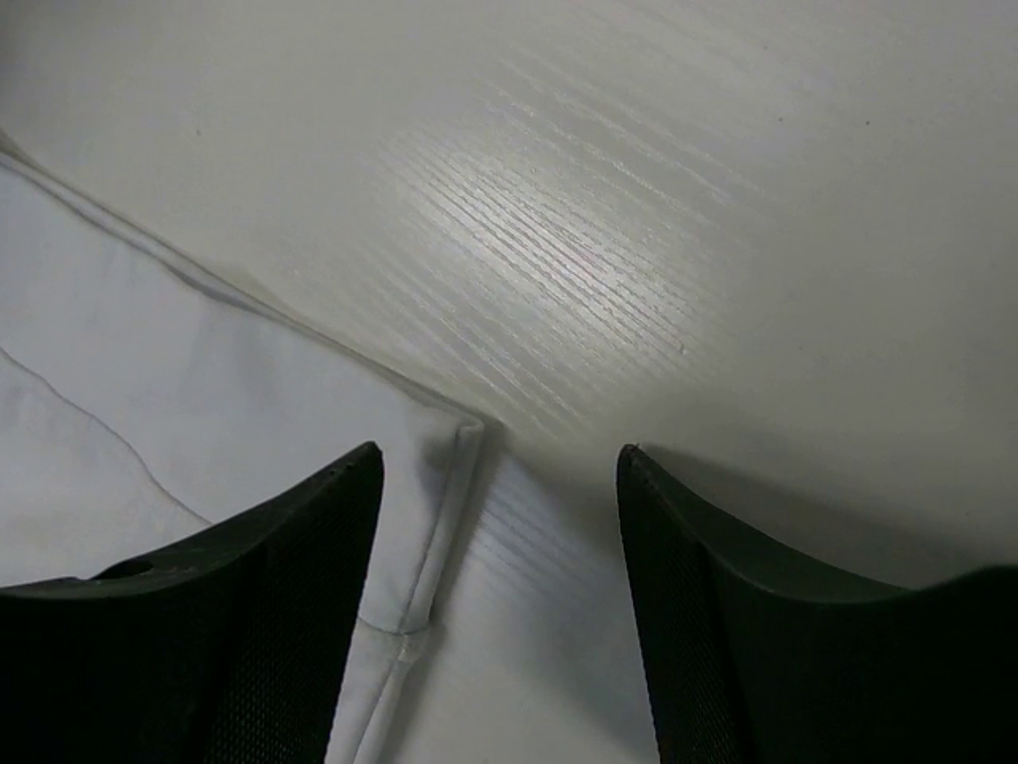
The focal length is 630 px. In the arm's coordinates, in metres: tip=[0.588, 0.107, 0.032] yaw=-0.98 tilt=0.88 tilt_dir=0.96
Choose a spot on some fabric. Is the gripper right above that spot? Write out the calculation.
Fabric: at (164, 405)
Going straight down, the gripper lands at: (520, 448)
Offset right in the picture: about -0.135 m
Offset up in the picture: about 0.005 m
Picture right, in the arm's axes = (cos(yaw), sin(yaw)) = (cos(-0.98), sin(-0.98)) = (0.557, -0.830)
Picture up, in the arm's axes = (-sin(yaw), cos(yaw)) = (0.830, 0.557)
Move = offset right * picture right + offset up * picture up = -0.135 * (0.557, -0.830) + 0.005 * (0.830, 0.557) = (-0.071, 0.115) m
Goal = tip + move = (0.588, 0.107) + (-0.071, 0.115) = (0.517, 0.222) m
Distance to move = sqrt((-0.071)^2 + 0.115^2) = 0.135 m
Lined up (within 0.02 m)? 0.135 >= 0.02, so no
